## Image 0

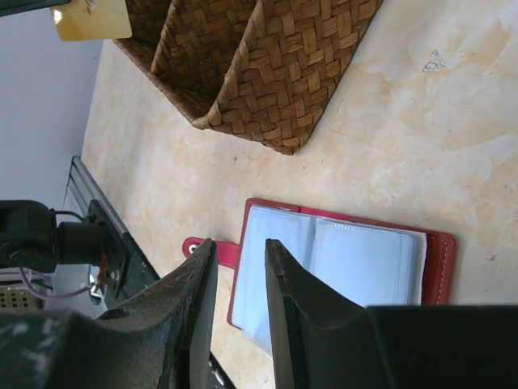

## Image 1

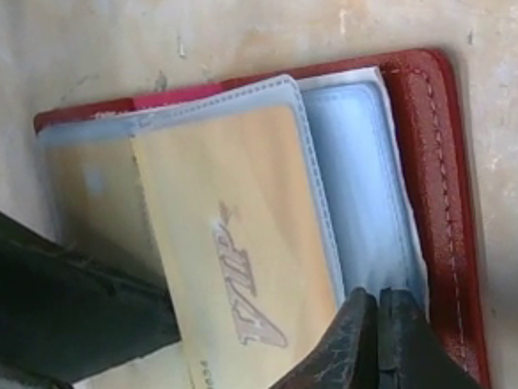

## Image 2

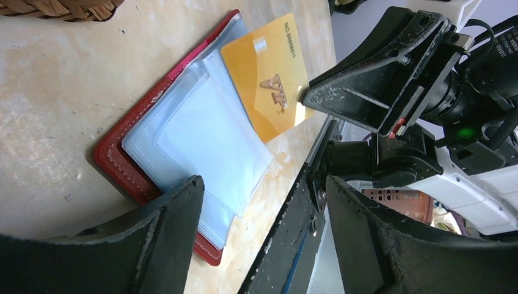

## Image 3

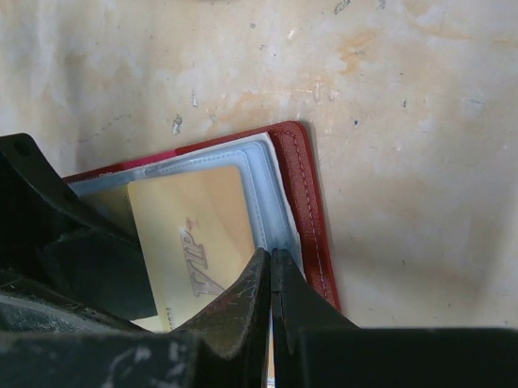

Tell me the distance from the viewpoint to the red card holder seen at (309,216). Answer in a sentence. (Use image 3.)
The z-distance from the camera to the red card holder seen at (309,216) is 5.6 in.
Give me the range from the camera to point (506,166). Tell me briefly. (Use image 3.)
Point (506,166) lies at roughly 4.2 in from the camera.
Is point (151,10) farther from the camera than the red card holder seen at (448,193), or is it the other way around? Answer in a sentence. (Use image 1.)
Of point (151,10) and the red card holder seen at (448,193), the more distant from the viewpoint is point (151,10).
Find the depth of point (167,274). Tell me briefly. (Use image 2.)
Measured from the camera, point (167,274) is 3.8 in away.
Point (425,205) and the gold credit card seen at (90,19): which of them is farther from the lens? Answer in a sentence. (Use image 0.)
Checking point (425,205) against the gold credit card seen at (90,19), the farther from the camera turns out to be the gold credit card seen at (90,19).
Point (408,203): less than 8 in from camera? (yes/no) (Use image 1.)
yes
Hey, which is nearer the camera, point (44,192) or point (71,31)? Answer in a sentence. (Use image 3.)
The nearer to the camera, of point (44,192) and point (71,31), is point (44,192).
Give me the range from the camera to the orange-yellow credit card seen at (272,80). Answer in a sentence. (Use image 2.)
The distance between the camera and the orange-yellow credit card seen at (272,80) comes out to 7.5 in.
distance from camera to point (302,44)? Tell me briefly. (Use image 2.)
The range from the camera to point (302,44) is 14.3 in.
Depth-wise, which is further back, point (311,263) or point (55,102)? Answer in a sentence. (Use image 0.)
In terms of distance to the camera, between point (311,263) and point (55,102) the larger belongs to point (55,102).
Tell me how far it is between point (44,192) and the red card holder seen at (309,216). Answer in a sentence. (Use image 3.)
The segment joining point (44,192) and the red card holder seen at (309,216) has a length of 4.7 in.
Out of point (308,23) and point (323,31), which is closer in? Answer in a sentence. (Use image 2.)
Looking at point (308,23) and point (323,31), the camera sits closer to point (308,23).
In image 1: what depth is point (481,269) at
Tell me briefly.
The image puts point (481,269) at a depth of 5.5 in.
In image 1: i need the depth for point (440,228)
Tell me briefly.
The camera sees point (440,228) at a depth of 5.5 in.
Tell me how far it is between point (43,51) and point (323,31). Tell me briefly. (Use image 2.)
The estimated distance from point (323,31) to point (43,51) is 18.7 in.
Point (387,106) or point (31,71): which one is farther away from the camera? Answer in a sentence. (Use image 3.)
Ranking point (387,106) and point (31,71) by depth, the farther comes out as point (31,71).
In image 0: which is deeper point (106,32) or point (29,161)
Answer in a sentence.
Depth comparison of point (106,32) and point (29,161): the farther is point (29,161).
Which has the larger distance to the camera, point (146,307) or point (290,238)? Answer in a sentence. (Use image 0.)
Between point (146,307) and point (290,238), the more distant from the lens is point (290,238).
